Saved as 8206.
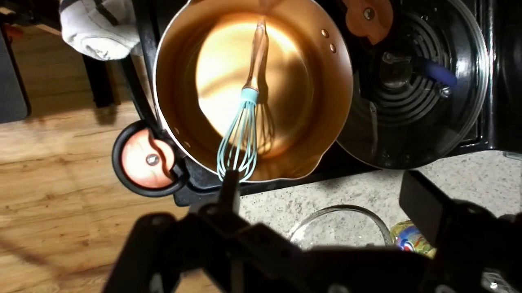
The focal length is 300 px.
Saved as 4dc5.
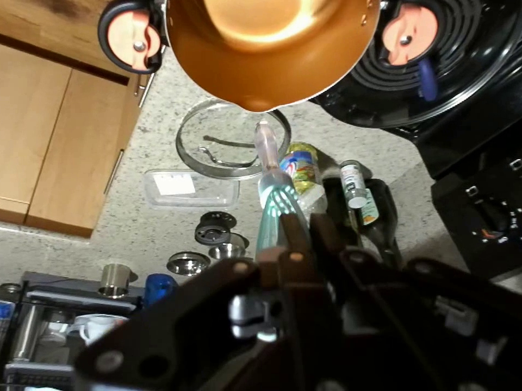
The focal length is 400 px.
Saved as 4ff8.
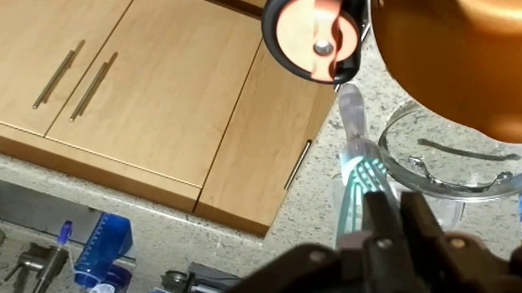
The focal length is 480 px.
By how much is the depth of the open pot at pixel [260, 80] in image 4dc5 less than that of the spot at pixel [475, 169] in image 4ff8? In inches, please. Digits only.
4.9
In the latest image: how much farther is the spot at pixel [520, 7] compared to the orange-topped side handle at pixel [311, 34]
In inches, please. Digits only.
4.3
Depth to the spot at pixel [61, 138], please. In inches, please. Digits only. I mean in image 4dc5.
53.7
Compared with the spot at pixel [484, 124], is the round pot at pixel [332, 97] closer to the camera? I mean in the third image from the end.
yes
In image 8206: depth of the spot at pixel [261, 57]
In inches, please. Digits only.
17.7
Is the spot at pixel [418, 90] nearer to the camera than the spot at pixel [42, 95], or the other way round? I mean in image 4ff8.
spot at pixel [418, 90]
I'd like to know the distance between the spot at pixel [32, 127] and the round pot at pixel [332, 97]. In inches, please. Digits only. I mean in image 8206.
55.7
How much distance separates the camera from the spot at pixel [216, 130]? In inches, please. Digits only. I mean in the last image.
53.9
